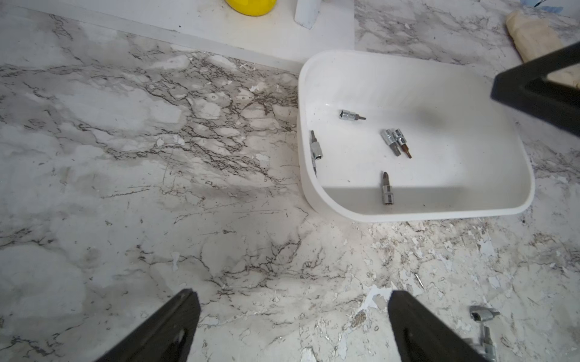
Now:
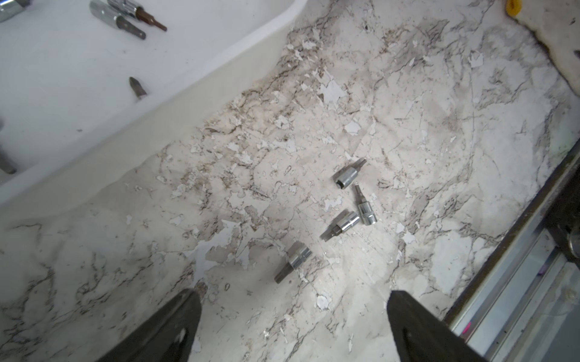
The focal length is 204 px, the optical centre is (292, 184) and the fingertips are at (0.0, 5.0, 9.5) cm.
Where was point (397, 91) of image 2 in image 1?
[535, 278]
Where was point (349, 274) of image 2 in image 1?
out of view
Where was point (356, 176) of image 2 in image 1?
[490, 320]
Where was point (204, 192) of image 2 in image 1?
[389, 256]
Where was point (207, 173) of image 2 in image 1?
[394, 246]
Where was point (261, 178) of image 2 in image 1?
[423, 272]
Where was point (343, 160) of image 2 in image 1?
[480, 300]
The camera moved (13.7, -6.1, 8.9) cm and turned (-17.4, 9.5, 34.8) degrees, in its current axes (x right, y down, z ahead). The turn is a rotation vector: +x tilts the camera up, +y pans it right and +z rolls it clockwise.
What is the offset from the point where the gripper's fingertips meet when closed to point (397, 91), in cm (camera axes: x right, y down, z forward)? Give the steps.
In image 1: (535, 278)
Lens distortion: small
Corrected for the turn = (535, 278) rotated by (17.4, -9.5, -34.8) degrees = (461, 85)
Parallax in x = 461 - 397 = 64 px
Pixels from centre = 461 - 292 = 169 px
Depth = (focal length × move right - pixels from centre × move ahead) / parallax = (204 × 13.7 - 169 × 8.9) / 64 = (2794.8 - 1504.1) / 64 = 1290.7 / 64 = 20.2 cm
Right of the camera ≈ 10.4 cm
Down from the camera ≈ -8.7 cm
From the fingertips = (right, down, depth) - fingertips = (10.4, -8.7, 20.2) - (0.0, 5.0, 9.5) = (10.4, -13.7, 10.7) cm
Would the fingertips close on that exact spot? no
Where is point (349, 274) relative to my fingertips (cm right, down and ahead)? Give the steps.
In image 1: out of view, so can't triangulate
Estimated depth ≈ 16.9 cm
Right of the camera ≈ 4.7 cm
Down from the camera ≈ 7.0 cm
From the fingertips = (right, down, depth) - fingertips = (4.7, 7.0, 16.9) - (0.0, 5.0, 9.5) = (4.7, 2.0, 7.4) cm
Would the fingertips close on that exact spot? no
